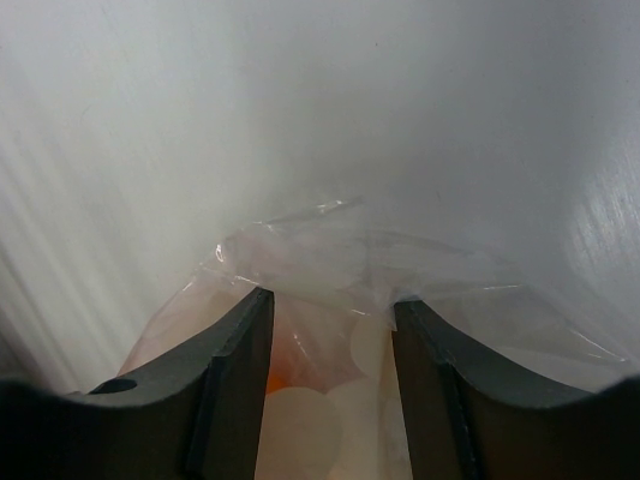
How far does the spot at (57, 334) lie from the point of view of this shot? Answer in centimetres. I'd say 24.1 cm.
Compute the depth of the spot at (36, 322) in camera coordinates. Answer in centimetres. The camera is 24.5 cm from the spot at (36, 322).
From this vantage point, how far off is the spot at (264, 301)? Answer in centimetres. Around 13.2 cm.
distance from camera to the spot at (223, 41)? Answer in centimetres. The camera is 15.7 cm from the spot at (223, 41).
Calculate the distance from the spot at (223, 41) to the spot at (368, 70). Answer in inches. Roughly 2.0 in in a straight line.
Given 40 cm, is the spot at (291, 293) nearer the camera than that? yep
